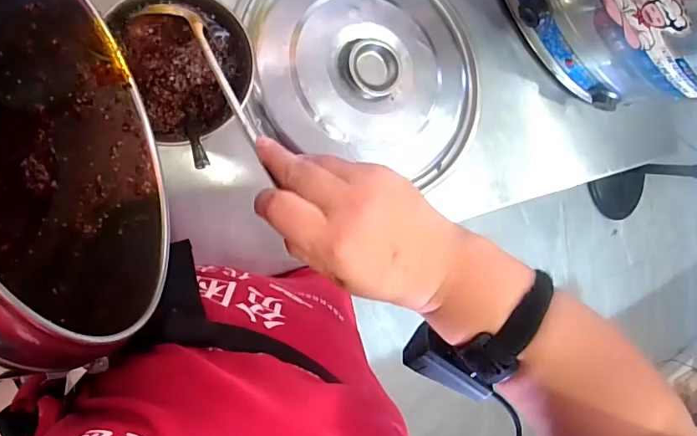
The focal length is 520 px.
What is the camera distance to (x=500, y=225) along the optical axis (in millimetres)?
1686

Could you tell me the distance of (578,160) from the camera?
800mm

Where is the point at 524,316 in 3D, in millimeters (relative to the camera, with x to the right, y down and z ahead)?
(112, 56, 302)

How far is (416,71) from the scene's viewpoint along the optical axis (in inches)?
25.69

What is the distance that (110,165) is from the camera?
403 millimetres

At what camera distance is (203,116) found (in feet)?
1.63

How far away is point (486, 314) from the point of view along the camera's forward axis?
0.30 meters

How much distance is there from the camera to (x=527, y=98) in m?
0.75

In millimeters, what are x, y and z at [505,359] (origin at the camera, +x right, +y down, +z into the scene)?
(102, 82, 304)

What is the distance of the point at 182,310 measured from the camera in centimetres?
35.1

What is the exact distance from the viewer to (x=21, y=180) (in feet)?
1.28

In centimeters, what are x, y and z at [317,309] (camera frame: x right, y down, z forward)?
(-2.6, 7.6, 42.5)

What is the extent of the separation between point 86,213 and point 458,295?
30.5 centimetres
